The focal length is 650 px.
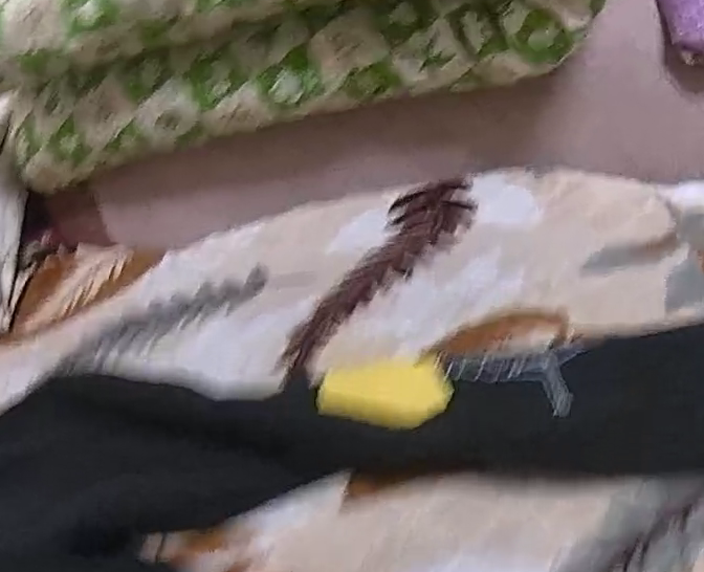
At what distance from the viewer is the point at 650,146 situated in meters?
0.454

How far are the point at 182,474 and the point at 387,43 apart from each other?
0.290m

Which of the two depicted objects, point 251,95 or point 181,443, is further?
point 251,95

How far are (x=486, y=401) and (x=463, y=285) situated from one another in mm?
113

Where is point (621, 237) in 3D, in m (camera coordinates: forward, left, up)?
(0.407, -0.178, 0.038)

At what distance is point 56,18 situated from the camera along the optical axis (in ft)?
1.222

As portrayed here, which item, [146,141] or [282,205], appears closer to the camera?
[146,141]

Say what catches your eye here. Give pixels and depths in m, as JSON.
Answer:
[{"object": "yellow tag", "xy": [382, 391], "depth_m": 0.331}]

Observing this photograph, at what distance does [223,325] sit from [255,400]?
5.03 inches

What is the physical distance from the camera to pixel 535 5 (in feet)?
1.160

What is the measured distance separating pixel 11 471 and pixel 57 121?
271 millimetres

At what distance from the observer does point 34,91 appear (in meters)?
0.487

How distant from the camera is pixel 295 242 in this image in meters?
0.501

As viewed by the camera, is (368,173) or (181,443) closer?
(181,443)

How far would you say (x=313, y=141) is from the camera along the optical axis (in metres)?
0.505

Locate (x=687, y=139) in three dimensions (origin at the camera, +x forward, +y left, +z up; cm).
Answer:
(44.5, -25.1, 12.5)

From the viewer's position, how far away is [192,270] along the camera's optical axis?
0.516 meters

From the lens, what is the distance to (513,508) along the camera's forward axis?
25.9cm
